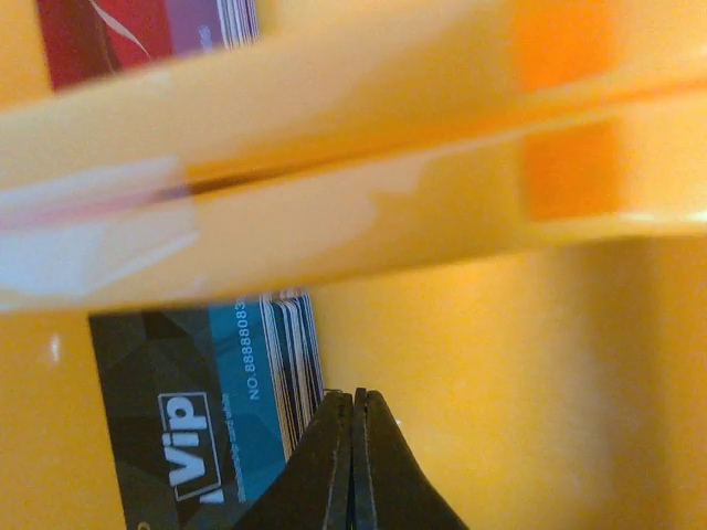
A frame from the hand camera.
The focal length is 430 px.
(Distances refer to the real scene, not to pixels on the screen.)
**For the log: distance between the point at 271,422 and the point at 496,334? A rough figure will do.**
6 centimetres

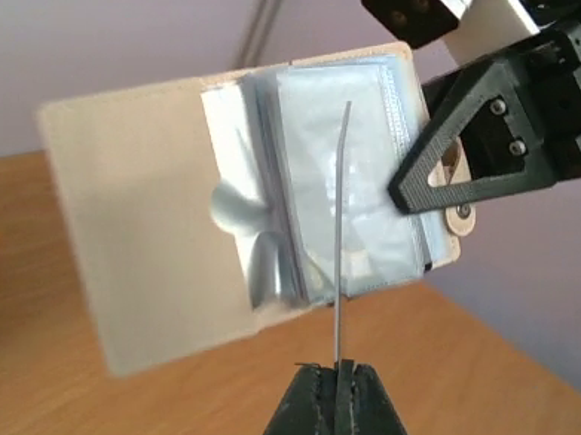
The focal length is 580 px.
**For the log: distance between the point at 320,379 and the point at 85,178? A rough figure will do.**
14 centimetres

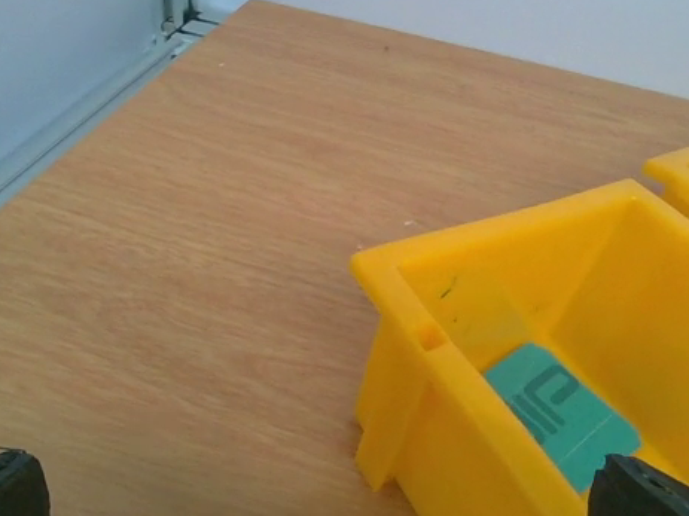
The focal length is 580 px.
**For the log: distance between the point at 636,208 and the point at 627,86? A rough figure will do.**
31 centimetres

